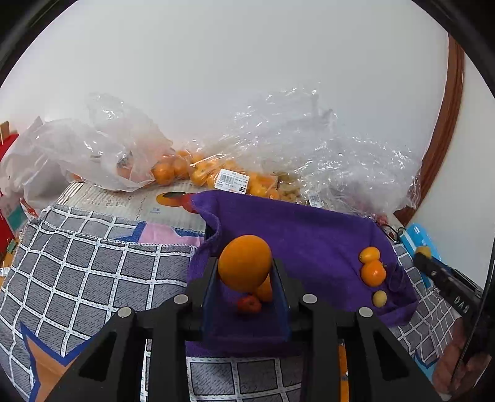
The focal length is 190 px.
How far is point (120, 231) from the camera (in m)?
0.212
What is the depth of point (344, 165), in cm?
31.1
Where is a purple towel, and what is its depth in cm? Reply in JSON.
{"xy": [318, 246], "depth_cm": 28.5}
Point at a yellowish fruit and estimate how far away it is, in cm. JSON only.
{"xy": [380, 296], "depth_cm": 20.3}
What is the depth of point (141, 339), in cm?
6.1
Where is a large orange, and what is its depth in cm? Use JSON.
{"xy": [244, 263], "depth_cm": 10.4}
